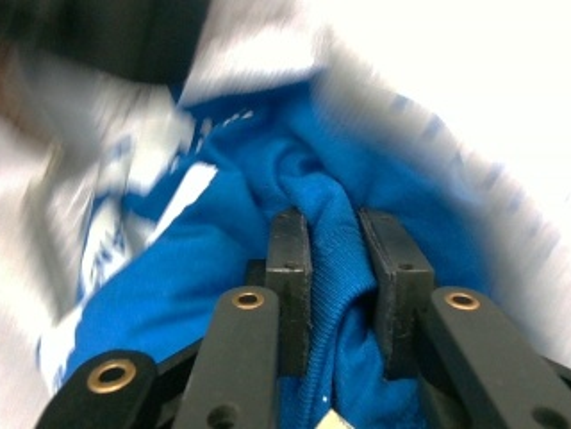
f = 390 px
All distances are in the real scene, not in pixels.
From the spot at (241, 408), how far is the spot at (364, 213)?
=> ~2.4 inches
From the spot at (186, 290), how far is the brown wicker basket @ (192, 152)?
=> no brown wicker basket visible
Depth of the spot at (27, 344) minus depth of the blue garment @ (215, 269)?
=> ~0.8 inches
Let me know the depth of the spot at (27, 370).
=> ~4.2 inches
